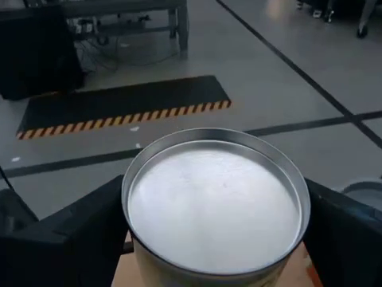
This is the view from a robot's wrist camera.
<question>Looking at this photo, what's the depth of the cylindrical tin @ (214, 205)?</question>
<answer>About 9.2 centimetres</answer>
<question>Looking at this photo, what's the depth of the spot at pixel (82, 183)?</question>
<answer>About 132.6 centimetres</answer>
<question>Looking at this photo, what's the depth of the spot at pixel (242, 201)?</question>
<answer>About 9.3 centimetres</answer>
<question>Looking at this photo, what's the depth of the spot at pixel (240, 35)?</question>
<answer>About 287.6 centimetres</answer>
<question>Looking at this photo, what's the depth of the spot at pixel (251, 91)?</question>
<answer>About 199.6 centimetres</answer>
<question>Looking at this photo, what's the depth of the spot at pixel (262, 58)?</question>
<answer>About 244.2 centimetres</answer>
